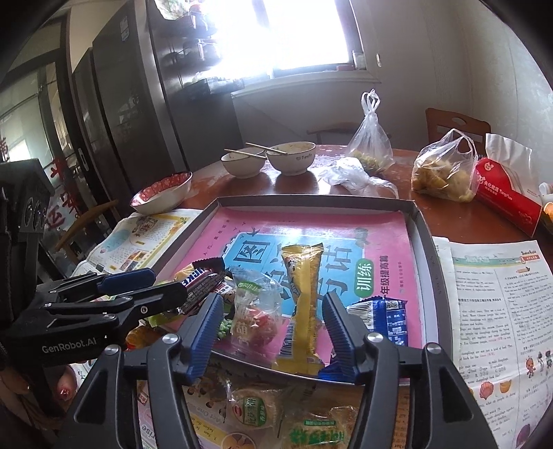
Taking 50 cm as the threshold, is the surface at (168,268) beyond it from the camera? nope
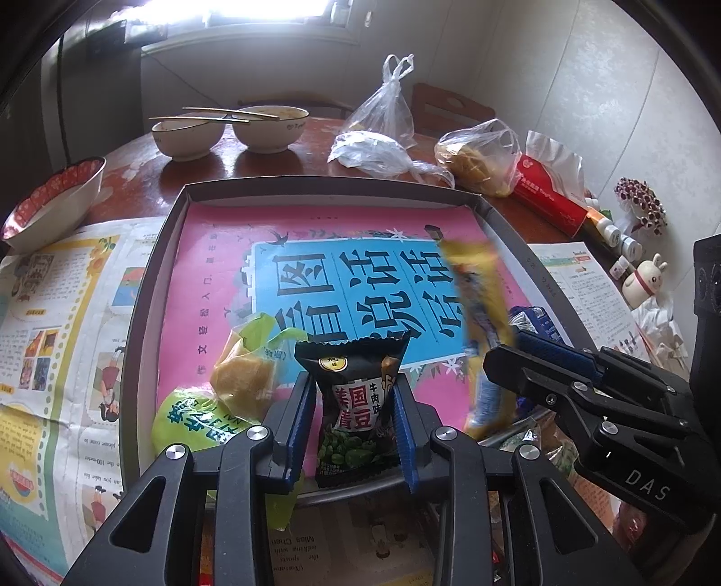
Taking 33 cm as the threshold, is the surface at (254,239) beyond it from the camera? nope
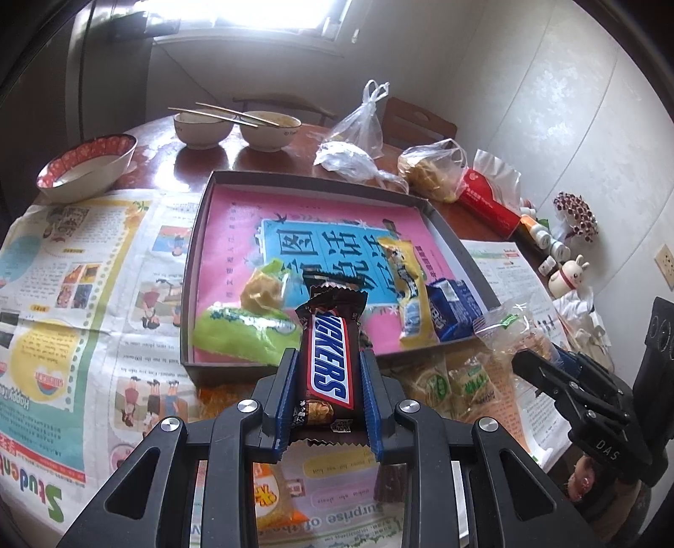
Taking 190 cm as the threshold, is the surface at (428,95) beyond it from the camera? nope
